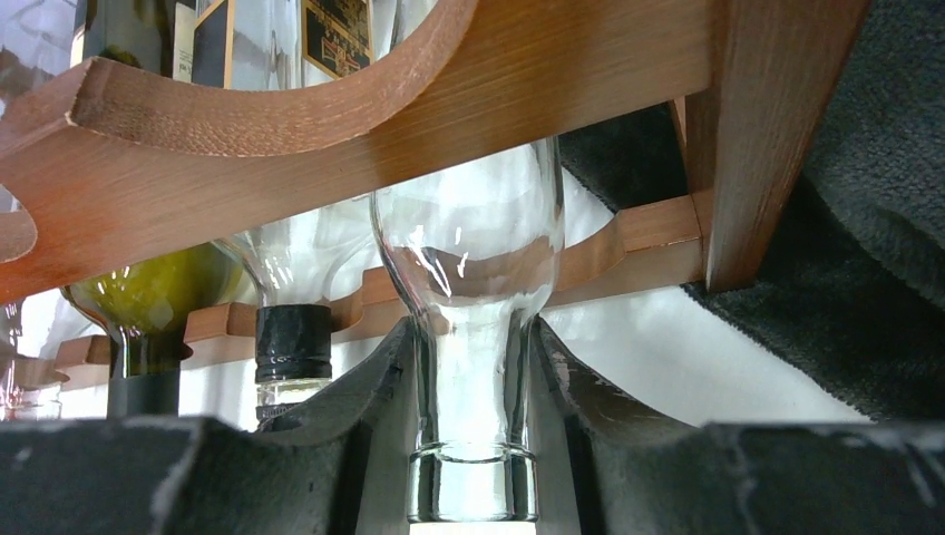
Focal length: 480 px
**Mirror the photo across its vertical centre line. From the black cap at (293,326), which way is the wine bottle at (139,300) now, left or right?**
right

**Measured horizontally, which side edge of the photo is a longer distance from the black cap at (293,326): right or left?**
right

